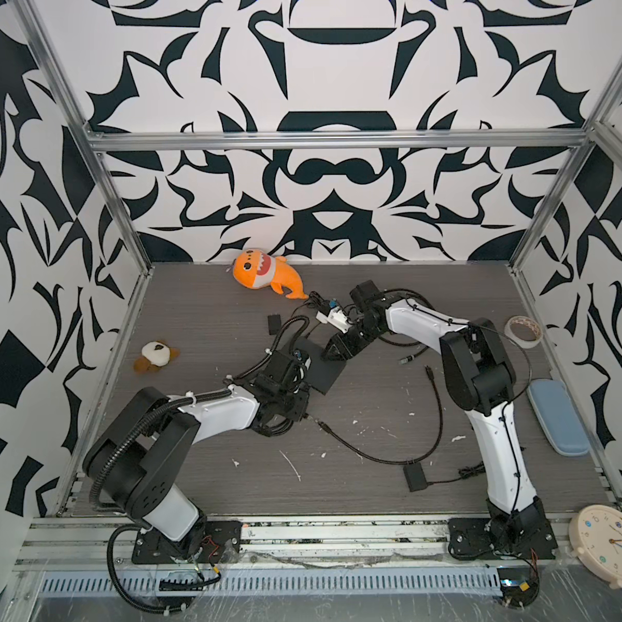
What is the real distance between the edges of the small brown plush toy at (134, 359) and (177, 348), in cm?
10.6
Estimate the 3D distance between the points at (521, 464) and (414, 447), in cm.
26.4
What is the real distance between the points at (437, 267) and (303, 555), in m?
0.904
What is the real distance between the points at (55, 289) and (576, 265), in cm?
126.0
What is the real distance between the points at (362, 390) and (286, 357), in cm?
30.6
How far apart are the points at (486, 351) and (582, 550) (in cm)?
42.7
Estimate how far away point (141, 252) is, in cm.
122.6
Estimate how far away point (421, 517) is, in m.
0.789
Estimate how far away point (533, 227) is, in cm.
116.8
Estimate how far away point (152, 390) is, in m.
0.511
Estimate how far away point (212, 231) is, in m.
1.189
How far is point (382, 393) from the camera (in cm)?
96.6
